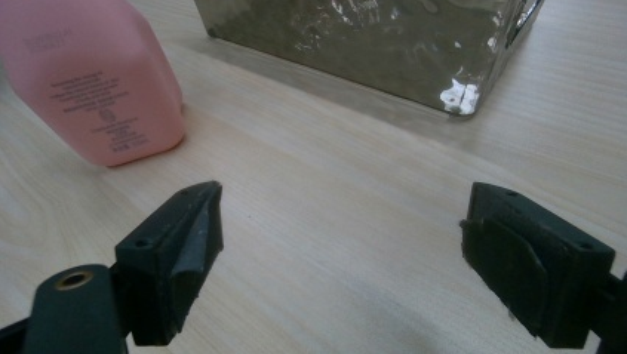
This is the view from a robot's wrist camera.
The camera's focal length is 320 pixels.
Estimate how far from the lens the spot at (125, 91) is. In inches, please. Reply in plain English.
Approximately 6.9 in.
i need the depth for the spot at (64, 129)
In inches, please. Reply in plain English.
About 7.1 in.
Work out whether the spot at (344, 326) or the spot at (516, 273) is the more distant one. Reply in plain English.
The spot at (344, 326) sits farther back.
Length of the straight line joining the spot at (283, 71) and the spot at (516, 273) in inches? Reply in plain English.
I'd say 8.9 in.
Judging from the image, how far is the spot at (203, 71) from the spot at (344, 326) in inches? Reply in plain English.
Somewhere around 9.2 in.
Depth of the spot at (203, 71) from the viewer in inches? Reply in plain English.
10.8 in, roughly.
